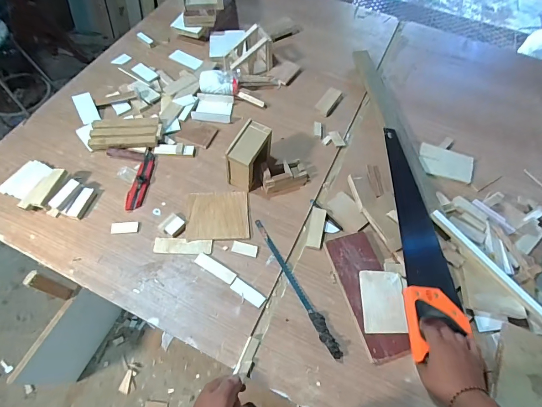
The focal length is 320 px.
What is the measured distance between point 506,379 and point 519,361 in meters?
0.04

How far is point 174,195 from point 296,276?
33.0cm

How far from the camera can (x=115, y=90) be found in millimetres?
895

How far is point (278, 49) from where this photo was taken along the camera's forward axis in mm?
1011

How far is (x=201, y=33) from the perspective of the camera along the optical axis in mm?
1000

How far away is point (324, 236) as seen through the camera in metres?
0.70

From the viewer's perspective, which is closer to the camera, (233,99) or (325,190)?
(325,190)

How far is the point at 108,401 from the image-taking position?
3.839 feet

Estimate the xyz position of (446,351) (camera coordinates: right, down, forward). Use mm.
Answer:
(276, 233, 503)

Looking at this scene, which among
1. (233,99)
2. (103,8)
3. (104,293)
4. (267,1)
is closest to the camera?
(104,293)

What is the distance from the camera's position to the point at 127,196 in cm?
72.2

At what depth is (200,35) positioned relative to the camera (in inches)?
39.55

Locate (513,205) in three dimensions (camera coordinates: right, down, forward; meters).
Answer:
(0.572, 0.005, 0.752)

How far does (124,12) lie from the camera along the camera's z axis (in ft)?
6.52

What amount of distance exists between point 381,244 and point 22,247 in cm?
75.4

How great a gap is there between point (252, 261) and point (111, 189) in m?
0.37

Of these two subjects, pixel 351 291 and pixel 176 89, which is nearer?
pixel 351 291

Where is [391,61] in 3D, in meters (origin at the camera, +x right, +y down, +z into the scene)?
(0.386, -0.455, 1.022)

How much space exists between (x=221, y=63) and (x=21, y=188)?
60.6 centimetres

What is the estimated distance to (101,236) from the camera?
0.68m

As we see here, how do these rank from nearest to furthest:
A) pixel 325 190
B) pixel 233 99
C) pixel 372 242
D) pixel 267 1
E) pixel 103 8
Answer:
pixel 372 242, pixel 325 190, pixel 233 99, pixel 267 1, pixel 103 8

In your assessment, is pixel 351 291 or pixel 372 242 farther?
pixel 372 242

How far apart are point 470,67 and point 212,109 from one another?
847 mm
